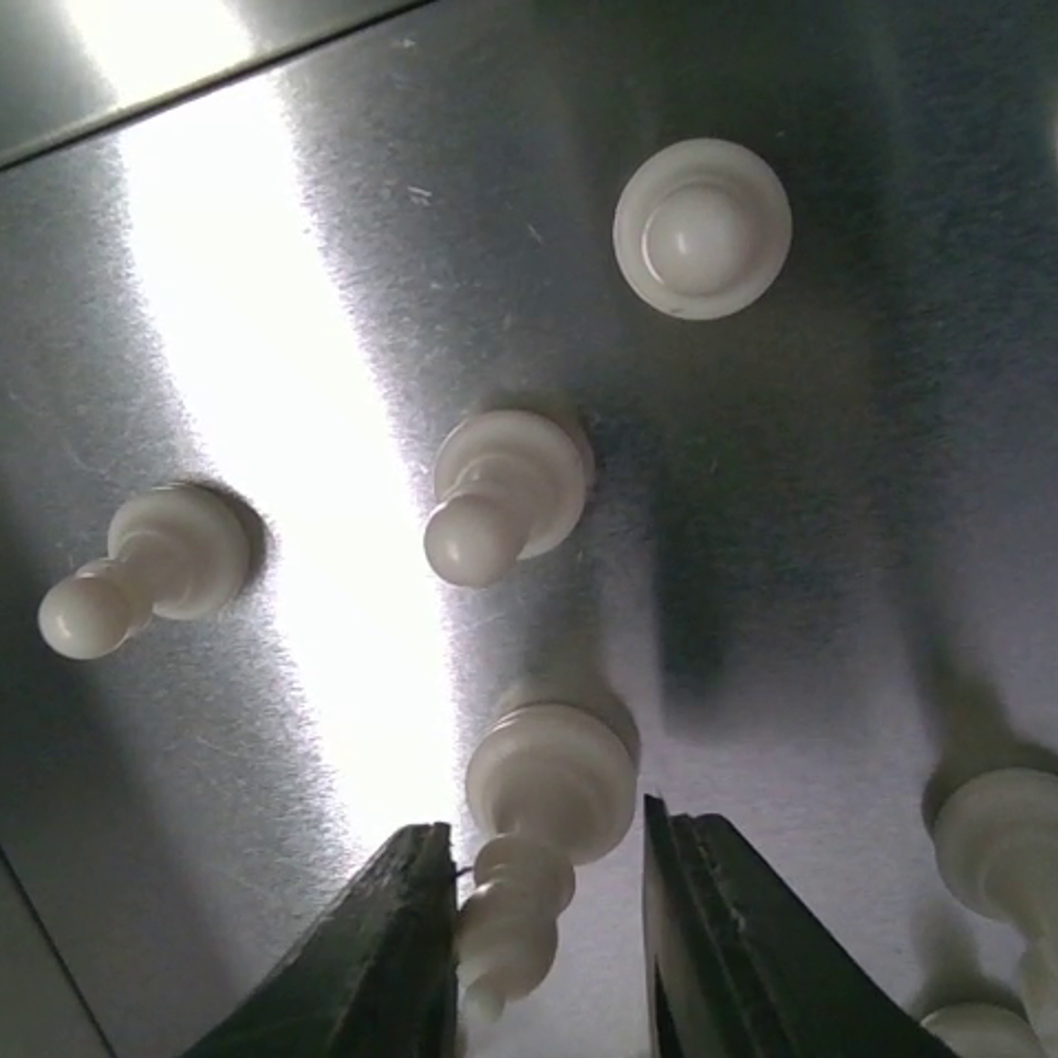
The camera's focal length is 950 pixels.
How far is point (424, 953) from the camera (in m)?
0.074
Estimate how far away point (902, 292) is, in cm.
9.0
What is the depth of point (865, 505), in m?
0.097
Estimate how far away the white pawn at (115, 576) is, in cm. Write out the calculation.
Real size ≈ 2.3 cm
Endpoints: (42, 605), (244, 528)
Size in pixels = √((244 − 42)² + (605 − 528)²) = 216 px
Distance from the camera = focal length × real size ÷ size in pixels = 950 × 2.3 ÷ 216 = 10.1 cm
